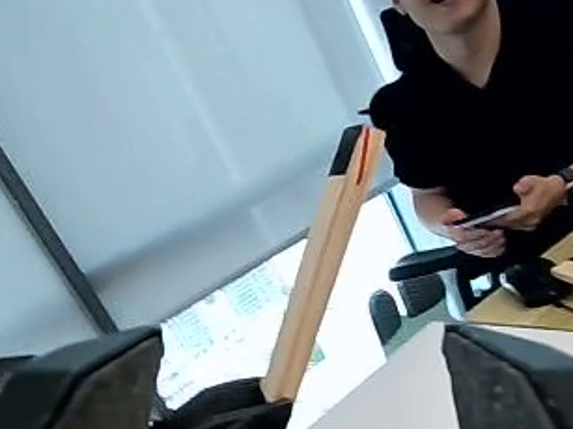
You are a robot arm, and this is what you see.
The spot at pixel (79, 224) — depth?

about 141.5 centimetres

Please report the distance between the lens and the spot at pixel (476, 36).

about 97.9 centimetres

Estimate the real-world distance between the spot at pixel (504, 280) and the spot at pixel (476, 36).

about 47.2 centimetres

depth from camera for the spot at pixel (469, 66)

about 99.5 centimetres

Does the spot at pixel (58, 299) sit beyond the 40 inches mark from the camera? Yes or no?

yes

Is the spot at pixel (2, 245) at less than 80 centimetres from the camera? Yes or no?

no

